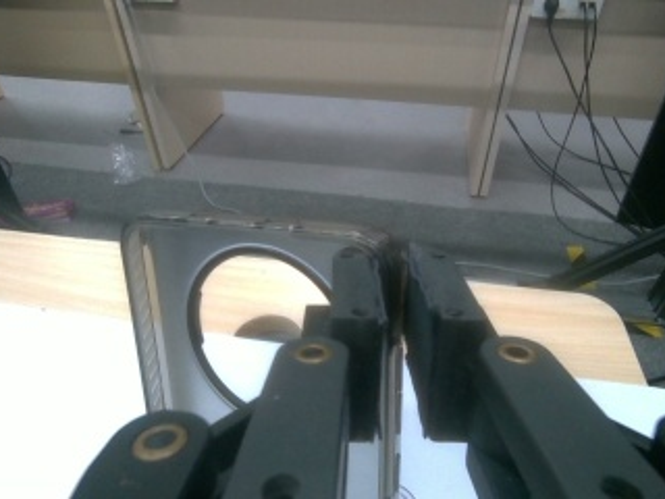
(1) How far does the camera sit from pixel (632, 48)?
Solution: Estimated at 1.171 m.
(2) How far does the camera sit from pixel (397, 167)?
Solution: Estimated at 1.774 m.
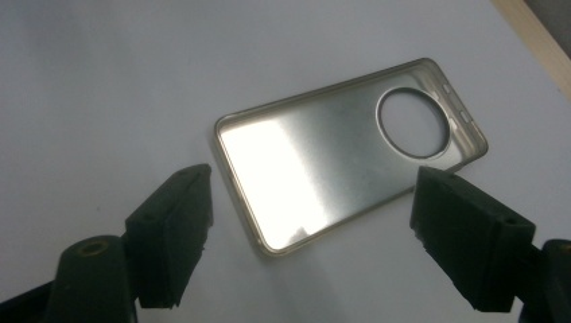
(3) How far does the camera sit from pixel (385, 198)?
Solution: Estimated at 0.177 m.
(4) How far does the camera sit from pixel (435, 104)?
Solution: Estimated at 0.214 m.
